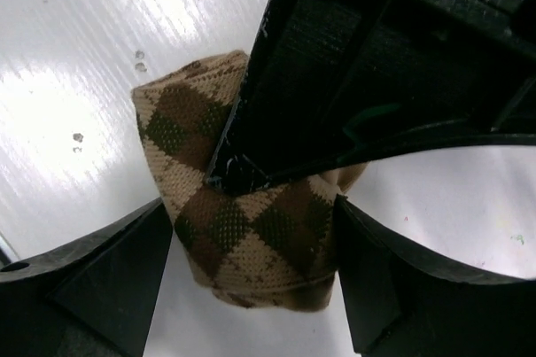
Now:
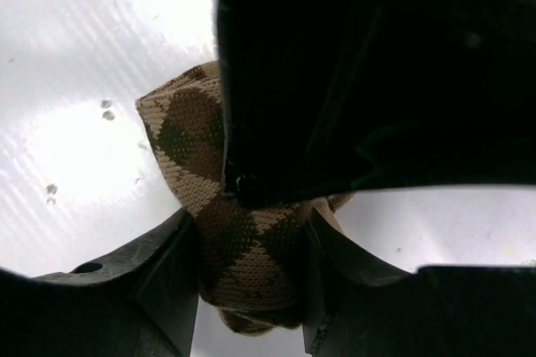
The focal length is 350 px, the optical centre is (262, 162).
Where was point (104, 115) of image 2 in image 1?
[137, 66]
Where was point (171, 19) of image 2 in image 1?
out of view
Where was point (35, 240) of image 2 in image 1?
[58, 188]
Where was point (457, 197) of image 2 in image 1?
[458, 172]
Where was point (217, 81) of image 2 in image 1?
moved
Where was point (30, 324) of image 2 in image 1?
on the gripper
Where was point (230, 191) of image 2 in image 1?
moved
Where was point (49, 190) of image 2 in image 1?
[75, 138]
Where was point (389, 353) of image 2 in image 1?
on the gripper
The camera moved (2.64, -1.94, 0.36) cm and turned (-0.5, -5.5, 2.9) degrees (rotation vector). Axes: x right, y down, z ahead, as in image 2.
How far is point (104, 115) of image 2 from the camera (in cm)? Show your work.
Match in image 1: (137, 66)
Lens distortion: small
Without the rotation = (137, 66) rotated by (0.5, 5.5, -2.9) degrees = (169, 71)
Disparity in x = 169 - 104 = 65 px
Pixels from centre = 169 - 262 = -93 px
Depth = (focal length · move right - pixels from centre · move ahead) / disparity = (350 · 2.64 - (-93) · 0.36) / 65 = (924 - (-33.48)) / 65 = 957.48 / 65 = 14.7 cm
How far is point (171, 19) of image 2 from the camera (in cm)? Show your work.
Match in image 1: out of view, so can't triangulate
Depth ≈ 14.9 cm
